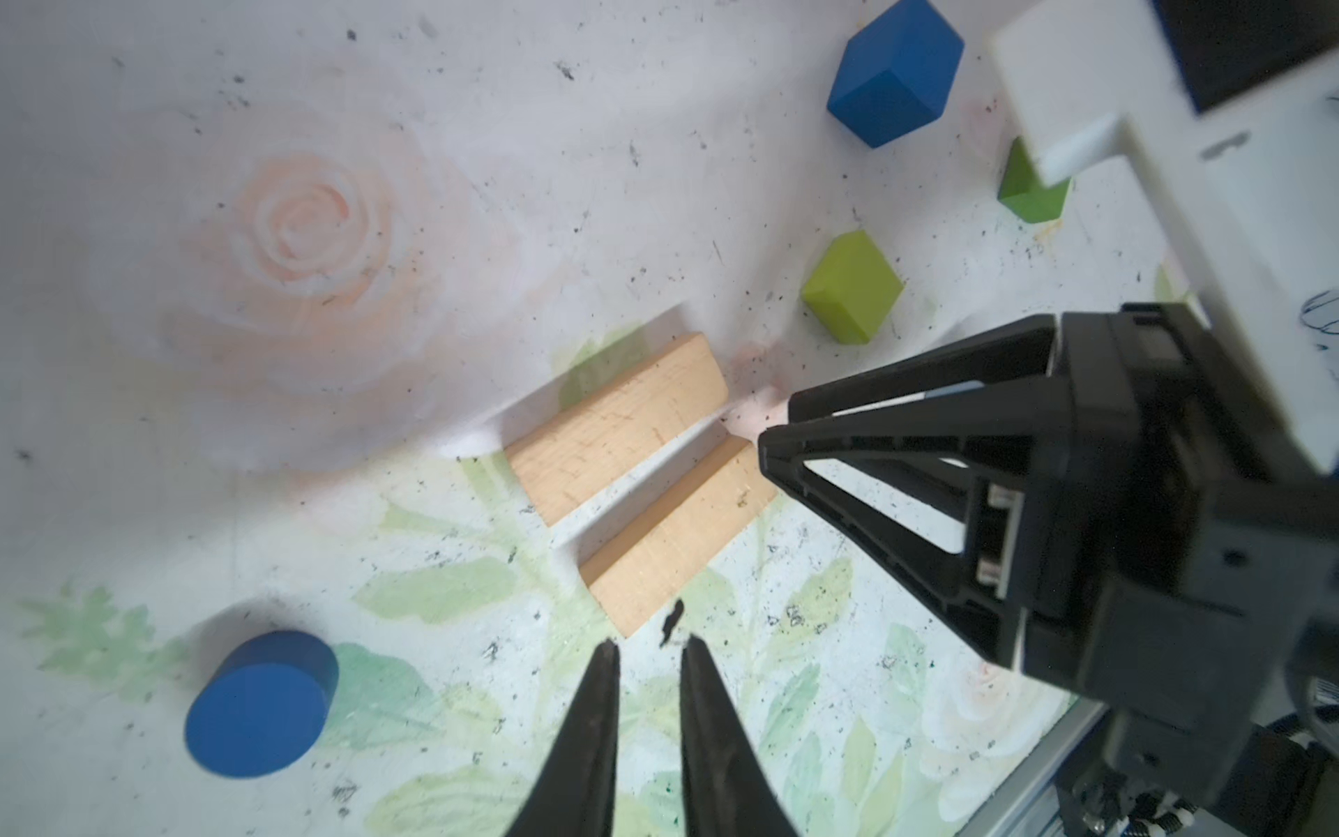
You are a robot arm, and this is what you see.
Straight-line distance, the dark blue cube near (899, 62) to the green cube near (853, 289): 7 cm.
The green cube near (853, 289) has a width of 3 cm.
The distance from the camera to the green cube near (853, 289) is 18 cm.
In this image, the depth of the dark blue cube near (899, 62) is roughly 16 cm.
